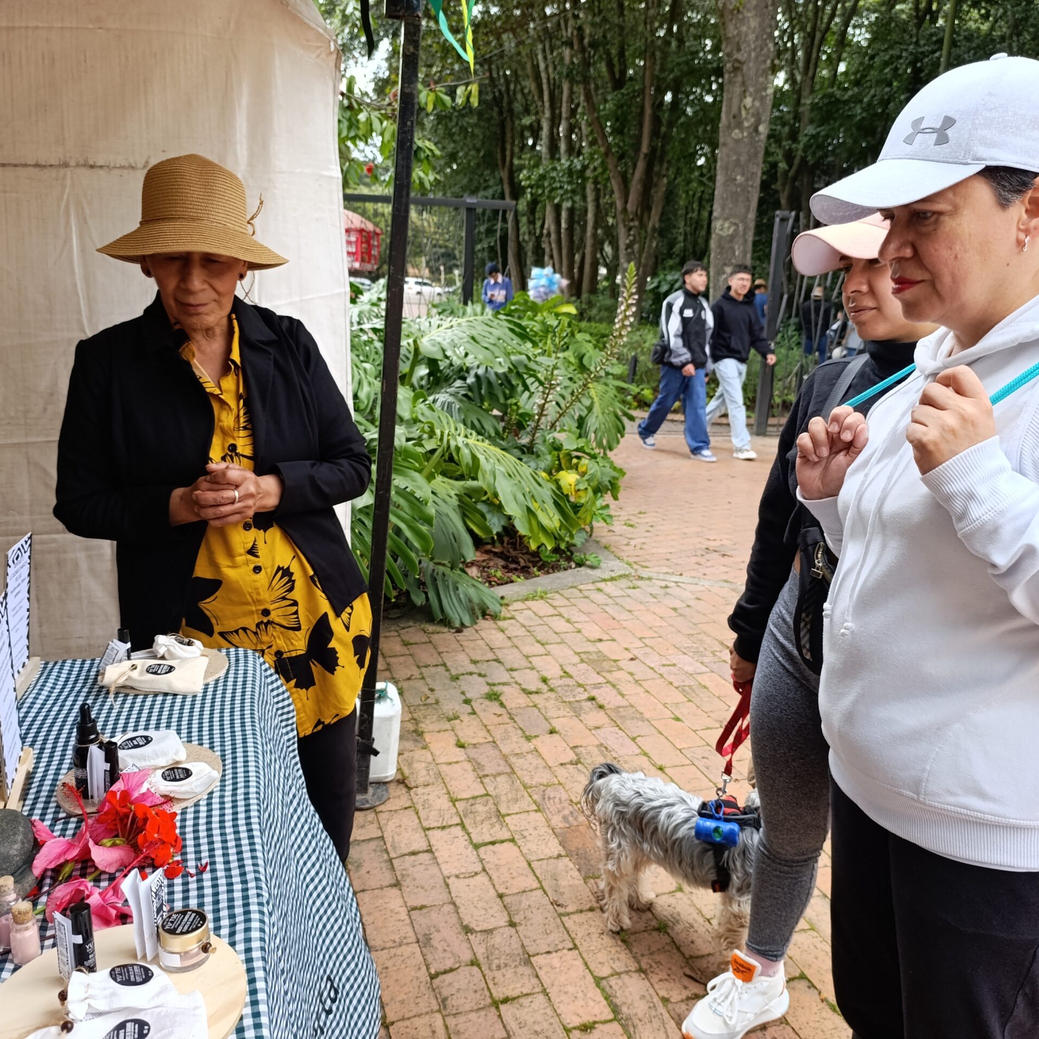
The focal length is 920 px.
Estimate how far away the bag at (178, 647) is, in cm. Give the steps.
Opposite edges: (153, 648), (203, 646)
Actual size ≈ 7.2 cm
Size in pixels = sqrt((203 - 153)^2 + (648 - 646)^2) = 50 px
Distance = focal length * actual size / size in pixels = 920 * 7.2 / 50 = 132.5 cm
